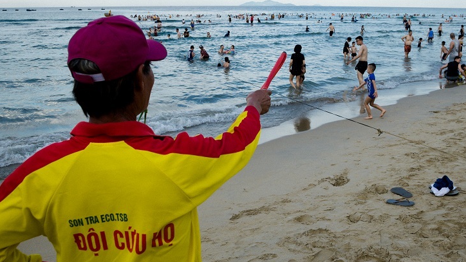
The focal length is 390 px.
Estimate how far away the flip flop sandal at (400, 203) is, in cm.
467.2
